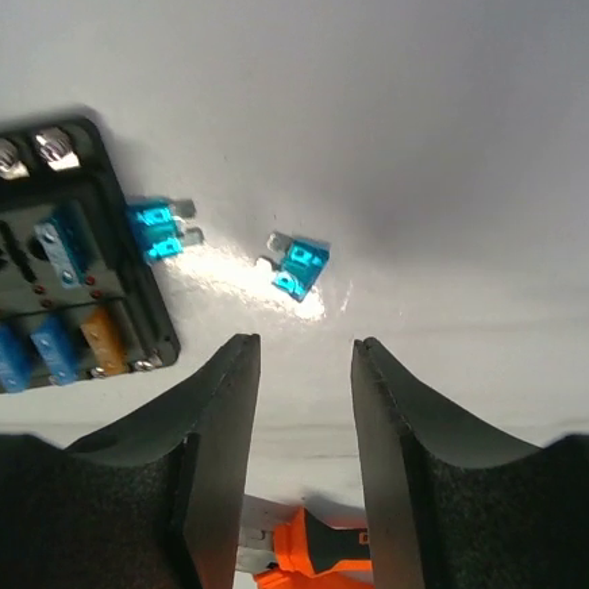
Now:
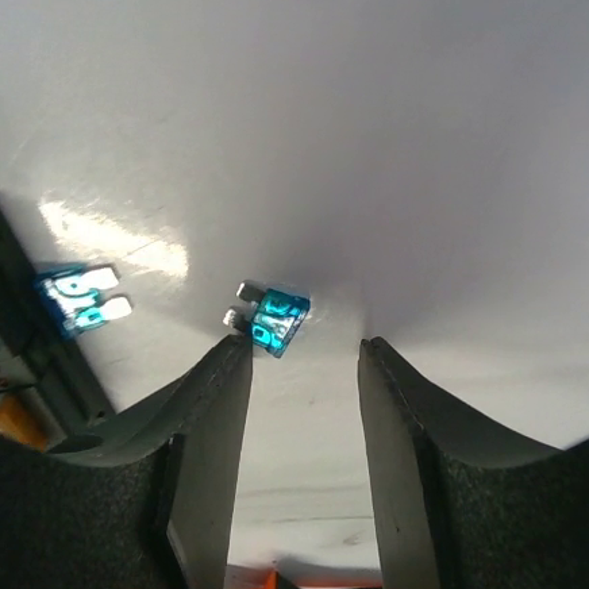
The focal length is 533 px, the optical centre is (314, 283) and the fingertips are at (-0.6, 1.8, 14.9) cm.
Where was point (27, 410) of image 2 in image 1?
[114, 321]
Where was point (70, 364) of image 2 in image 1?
[148, 287]
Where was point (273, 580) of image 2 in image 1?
[302, 517]
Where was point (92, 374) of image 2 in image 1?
[162, 302]
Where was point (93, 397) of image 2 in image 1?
[164, 321]
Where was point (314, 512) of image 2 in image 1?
[342, 449]
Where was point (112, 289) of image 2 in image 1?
[189, 223]
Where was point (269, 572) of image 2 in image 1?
[298, 508]
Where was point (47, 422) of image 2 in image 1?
[129, 333]
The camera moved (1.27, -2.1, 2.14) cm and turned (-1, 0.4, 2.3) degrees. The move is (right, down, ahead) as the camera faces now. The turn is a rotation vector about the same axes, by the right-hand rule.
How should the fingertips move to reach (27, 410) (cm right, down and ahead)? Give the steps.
In image 1: (114, 321)
Lens distortion: small
Without the rotation = (114, 321) rotated by (1, -0.4, -2.3) degrees = (111, 320)
Parallax in y = 320 - 410 = -90 px
Pixels from centre = 320 - 283 = 37 px
Depth = (focal length * move down - pixels from centre * move ahead) / parallax = (533 * (-2.1) - 37 * 2.14) / (-90) = (-1119.3 - 79.18) / (-90) = -1198.48 / (-90) = 13.3 cm
Right of the camera = (x - centre x) * depth / focal length = (27 - 314) * 13.3 / 533 = -7.2 cm
Down from the camera = (y - centre y) * depth / focal length = (410 - 283) * 13.3 / 533 = 3.2 cm
From the fingertips = (right, down, depth) - fingertips = (-7.2, 3.2, 13.3) - (-0.6, 1.8, 14.9) = (-6.6, 1.4, -1.6) cm
Between the fingers? no
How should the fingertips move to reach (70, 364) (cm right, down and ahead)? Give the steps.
In image 1: (148, 287)
Lens distortion: small
Without the rotation = (148, 287) rotated by (1, -0.4, -2.3) degrees = (144, 284)
Parallax in y = 284 - 364 = -80 px
Pixels from centre = 284 - 283 = 1 px
Depth = (focal length * move down - pixels from centre * move ahead) / parallax = (533 * (-2.1) - 1 * 2.14) / (-80) = (-1119.3 - 2.14) / (-80) = -1121.44 / (-80) = 14.0 cm
Right of the camera = (x - centre x) * depth / focal length = (70 - 314) * 14.0 / 533 = -6.4 cm
Down from the camera = (y - centre y) * depth / focal length = (364 - 283) * 14.0 / 533 = 2.1 cm
From the fingertips = (right, down, depth) - fingertips = (-6.4, 2.1, 14.0) - (-0.6, 1.8, 14.9) = (-5.8, 0.3, -0.9) cm
Between the fingers? no
